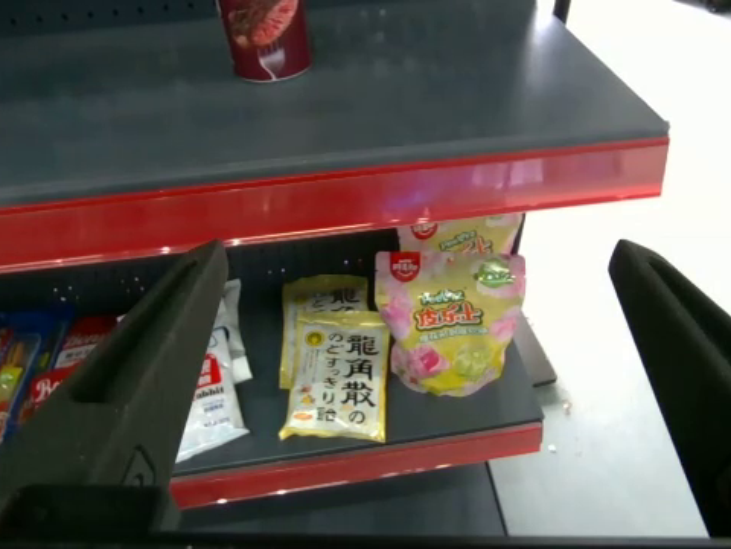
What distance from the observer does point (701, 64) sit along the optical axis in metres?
2.162

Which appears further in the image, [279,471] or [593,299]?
[593,299]

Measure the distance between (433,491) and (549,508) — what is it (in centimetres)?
29.0

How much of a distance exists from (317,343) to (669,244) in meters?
1.333

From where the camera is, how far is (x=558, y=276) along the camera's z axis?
4.907 ft

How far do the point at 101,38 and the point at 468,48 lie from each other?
366mm

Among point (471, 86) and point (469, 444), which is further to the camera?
point (469, 444)

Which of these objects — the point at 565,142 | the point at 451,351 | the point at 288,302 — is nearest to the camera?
the point at 565,142

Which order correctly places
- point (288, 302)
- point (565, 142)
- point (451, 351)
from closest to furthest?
point (565, 142) < point (451, 351) < point (288, 302)

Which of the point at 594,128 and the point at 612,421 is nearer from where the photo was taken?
the point at 594,128

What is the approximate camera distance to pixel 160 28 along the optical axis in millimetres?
524

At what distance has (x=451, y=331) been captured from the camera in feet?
2.015

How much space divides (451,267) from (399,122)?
26.8 cm

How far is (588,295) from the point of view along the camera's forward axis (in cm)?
144.1

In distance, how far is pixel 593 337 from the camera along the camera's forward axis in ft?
4.409

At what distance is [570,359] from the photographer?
1.305 metres

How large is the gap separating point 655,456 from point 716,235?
82.2 centimetres

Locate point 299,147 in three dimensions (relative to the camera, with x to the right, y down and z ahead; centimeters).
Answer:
(-4.3, -8.4, 33.3)

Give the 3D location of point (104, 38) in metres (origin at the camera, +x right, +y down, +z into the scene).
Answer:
(-0.261, -0.237, 0.511)

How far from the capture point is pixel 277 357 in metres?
0.737

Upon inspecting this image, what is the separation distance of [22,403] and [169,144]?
537 millimetres

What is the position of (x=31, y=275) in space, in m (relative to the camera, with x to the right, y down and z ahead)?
(-0.496, 0.002, 0.759)

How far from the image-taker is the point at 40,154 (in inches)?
13.83
